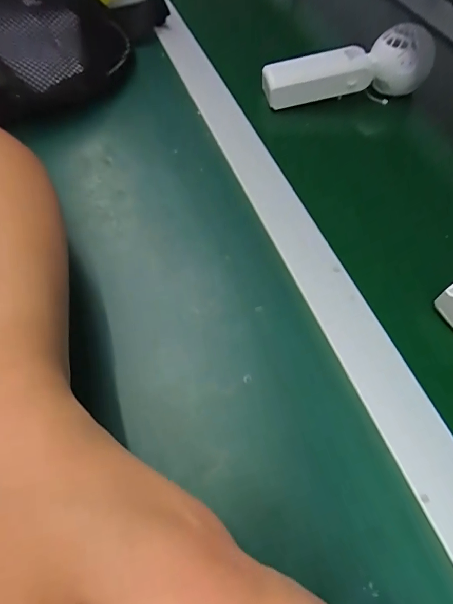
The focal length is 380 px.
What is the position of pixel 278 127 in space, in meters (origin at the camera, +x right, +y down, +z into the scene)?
(0.060, -0.199, 0.434)

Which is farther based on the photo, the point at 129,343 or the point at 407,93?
the point at 407,93

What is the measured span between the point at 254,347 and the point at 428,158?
1.144ft

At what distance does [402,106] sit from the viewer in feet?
1.420

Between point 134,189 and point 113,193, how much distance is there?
19 millimetres

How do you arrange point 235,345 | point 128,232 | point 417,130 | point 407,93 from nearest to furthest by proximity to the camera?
point 128,232
point 235,345
point 407,93
point 417,130

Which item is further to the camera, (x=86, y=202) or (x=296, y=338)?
(x=296, y=338)

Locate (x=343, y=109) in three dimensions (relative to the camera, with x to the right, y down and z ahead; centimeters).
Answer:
(13.0, -21.3, 42.2)

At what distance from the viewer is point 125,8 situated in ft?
1.497

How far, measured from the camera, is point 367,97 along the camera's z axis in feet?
1.357

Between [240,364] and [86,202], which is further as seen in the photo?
[240,364]

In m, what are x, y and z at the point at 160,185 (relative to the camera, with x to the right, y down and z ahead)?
(-0.057, -0.101, 0.329)

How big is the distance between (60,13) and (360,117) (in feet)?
1.086

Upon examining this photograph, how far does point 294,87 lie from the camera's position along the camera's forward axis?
0.382 meters

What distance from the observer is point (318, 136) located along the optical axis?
44.7 centimetres

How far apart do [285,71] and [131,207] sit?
0.694ft

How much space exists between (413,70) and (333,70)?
8.3 cm

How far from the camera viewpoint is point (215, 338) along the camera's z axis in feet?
1.134

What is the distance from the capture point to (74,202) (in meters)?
0.328

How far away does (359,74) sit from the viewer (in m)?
0.387

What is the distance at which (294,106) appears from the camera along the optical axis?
1.316 feet

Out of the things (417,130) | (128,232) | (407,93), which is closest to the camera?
(128,232)

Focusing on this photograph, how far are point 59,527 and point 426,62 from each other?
48.7 cm
